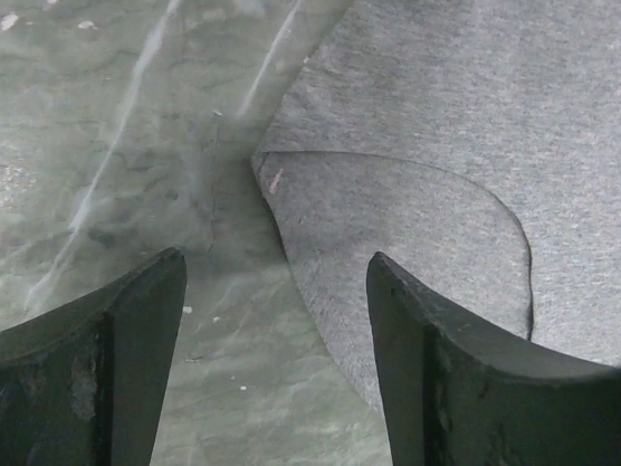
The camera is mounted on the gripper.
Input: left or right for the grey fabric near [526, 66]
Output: right
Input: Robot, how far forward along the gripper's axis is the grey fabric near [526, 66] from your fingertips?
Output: 62 mm
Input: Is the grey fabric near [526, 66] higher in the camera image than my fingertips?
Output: yes
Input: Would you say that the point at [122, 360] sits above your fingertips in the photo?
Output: no
